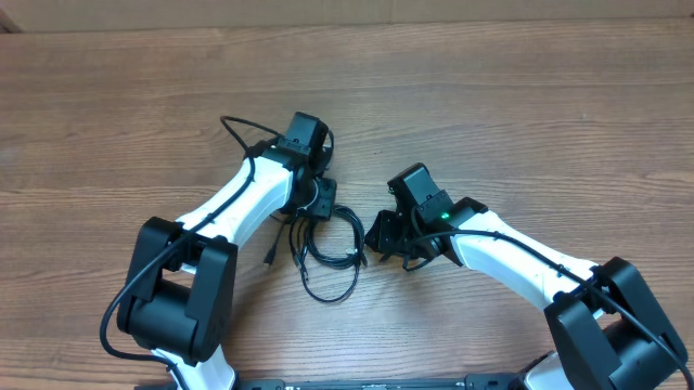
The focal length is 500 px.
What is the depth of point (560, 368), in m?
0.557
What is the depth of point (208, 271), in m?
0.458
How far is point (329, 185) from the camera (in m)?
0.818
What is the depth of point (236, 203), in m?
0.537
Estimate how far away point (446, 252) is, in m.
0.648
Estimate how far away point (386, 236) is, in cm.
78.7
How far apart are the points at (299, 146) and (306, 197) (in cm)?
9.0
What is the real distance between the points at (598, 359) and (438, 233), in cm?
24.5
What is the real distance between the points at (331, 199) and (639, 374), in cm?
49.2
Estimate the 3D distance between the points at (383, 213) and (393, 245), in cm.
5.2
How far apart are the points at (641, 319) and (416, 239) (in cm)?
33.7
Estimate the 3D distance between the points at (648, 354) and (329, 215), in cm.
48.2
